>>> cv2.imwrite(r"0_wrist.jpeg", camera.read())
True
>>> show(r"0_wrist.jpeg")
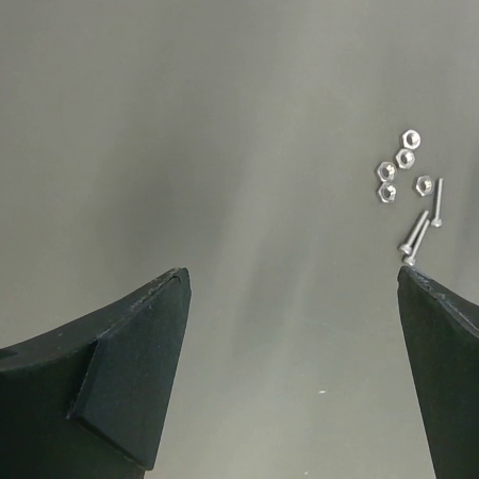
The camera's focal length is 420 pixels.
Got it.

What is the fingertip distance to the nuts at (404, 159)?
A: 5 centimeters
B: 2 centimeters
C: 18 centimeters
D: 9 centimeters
C

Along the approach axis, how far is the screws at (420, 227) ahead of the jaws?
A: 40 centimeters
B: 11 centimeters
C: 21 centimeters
B

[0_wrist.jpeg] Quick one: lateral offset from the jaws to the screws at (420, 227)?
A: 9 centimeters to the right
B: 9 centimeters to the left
A

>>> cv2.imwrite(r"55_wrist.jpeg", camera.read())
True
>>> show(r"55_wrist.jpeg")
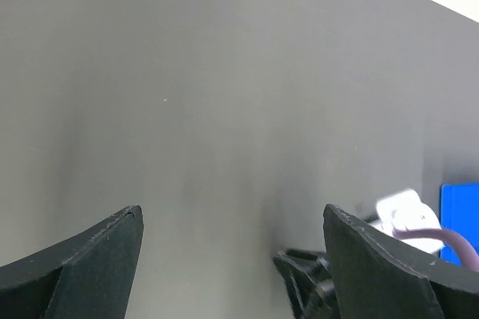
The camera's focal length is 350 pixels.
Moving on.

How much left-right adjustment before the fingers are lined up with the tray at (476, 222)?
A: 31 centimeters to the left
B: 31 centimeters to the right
B

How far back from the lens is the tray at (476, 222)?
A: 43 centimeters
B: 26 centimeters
A

